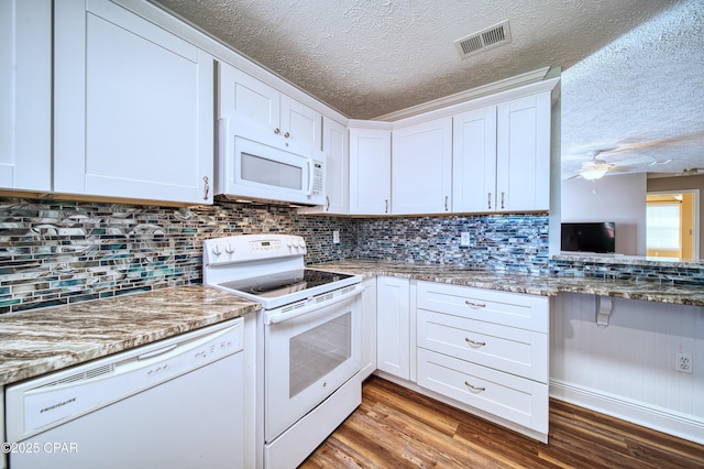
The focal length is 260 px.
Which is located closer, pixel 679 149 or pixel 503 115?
pixel 503 115

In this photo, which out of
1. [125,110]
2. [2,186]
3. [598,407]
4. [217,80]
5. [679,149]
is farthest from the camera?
[679,149]

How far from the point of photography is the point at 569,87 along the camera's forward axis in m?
2.06

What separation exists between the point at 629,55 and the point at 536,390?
7.14 ft

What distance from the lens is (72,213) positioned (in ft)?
3.77

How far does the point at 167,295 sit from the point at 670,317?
113 inches

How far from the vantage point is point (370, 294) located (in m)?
2.01

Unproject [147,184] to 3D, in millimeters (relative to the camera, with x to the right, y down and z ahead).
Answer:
(-892, -219, 1136)

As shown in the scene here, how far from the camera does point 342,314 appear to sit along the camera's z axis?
1646mm

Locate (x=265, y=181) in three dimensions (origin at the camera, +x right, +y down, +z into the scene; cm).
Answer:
(-52, -32, 157)

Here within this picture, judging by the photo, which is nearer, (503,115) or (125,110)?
(125,110)

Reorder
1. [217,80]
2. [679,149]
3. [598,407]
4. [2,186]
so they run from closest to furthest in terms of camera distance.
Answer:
[2,186] → [217,80] → [598,407] → [679,149]

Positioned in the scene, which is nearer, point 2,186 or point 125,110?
point 2,186

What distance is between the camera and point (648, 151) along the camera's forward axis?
3.45 meters

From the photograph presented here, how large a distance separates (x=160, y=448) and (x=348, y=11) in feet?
6.64

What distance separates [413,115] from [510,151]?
1.04 m

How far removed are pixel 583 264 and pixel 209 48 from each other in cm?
265

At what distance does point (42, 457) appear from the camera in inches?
25.3

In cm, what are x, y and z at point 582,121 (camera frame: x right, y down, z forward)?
(235, -115, 265)

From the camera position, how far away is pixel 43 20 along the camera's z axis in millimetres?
882

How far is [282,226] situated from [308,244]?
342mm

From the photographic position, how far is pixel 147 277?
137 centimetres

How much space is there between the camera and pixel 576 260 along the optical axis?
1749 millimetres
